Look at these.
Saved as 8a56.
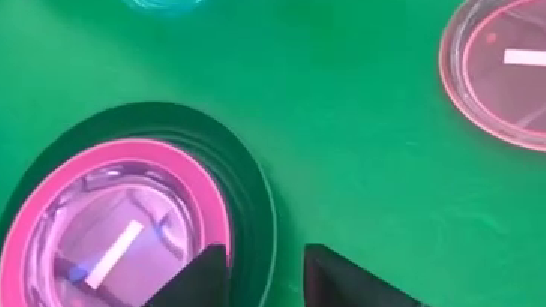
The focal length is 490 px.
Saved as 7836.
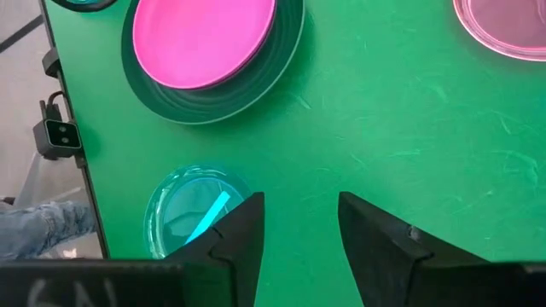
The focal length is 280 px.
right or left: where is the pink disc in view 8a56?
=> left
